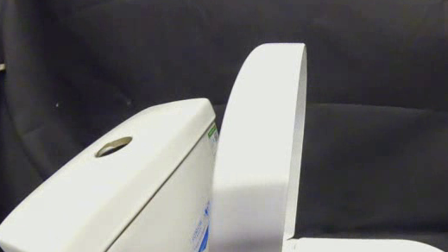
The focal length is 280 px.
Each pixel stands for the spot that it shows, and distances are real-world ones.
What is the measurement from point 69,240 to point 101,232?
0.032 m

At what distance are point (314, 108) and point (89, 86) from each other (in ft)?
2.224

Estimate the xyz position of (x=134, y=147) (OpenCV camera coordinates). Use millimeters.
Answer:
(-101, 22, 302)

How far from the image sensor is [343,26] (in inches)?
23.28

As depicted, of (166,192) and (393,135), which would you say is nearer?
(166,192)

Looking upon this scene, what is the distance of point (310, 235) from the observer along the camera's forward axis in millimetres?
873

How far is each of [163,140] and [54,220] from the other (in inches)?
5.95

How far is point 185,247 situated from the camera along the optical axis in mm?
306

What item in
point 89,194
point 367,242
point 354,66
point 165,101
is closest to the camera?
point 89,194

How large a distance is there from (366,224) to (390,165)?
27.2 centimetres

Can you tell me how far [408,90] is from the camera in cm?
61.2

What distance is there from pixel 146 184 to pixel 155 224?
49mm

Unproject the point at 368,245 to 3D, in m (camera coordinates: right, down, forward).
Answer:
(0.296, 0.270, 0.461)

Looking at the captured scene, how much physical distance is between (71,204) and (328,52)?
634mm

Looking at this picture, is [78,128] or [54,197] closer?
[54,197]

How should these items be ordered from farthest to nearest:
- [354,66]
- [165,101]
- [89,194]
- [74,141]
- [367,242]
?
1. [74,141]
2. [165,101]
3. [354,66]
4. [367,242]
5. [89,194]

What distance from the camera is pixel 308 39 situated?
0.630 meters

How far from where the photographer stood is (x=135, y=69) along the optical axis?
0.755 meters

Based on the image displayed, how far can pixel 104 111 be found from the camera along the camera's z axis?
83.9cm

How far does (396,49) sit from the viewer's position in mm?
577

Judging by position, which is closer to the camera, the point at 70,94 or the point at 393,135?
the point at 393,135

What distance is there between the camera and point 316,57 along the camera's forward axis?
0.645 m

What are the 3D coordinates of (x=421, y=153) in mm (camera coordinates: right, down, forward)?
(570, 57, 664)
